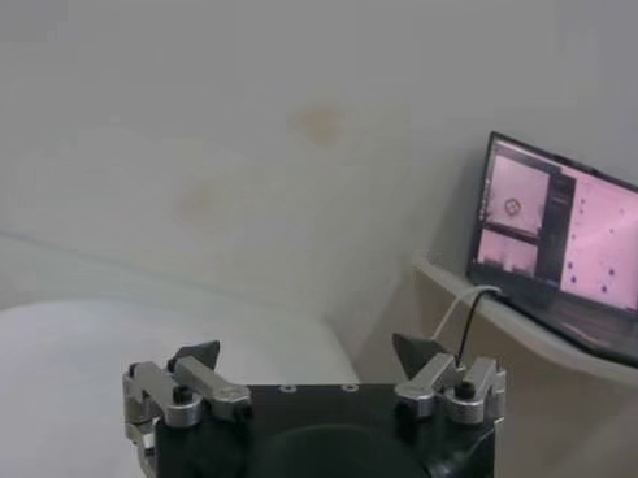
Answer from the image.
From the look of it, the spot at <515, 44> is 74.2 centimeters from the camera.
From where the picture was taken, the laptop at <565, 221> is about 75.5 centimeters away.
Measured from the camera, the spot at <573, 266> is 74.6 centimeters away.
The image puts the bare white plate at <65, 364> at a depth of 38.2 centimeters.
